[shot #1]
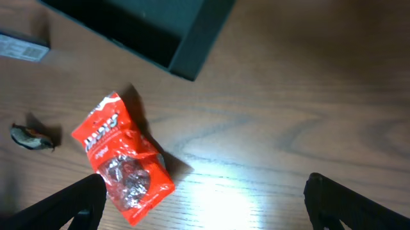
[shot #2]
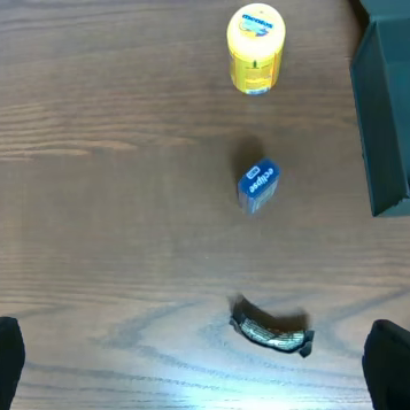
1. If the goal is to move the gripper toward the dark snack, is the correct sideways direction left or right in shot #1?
Left
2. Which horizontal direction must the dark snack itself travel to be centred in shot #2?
Left
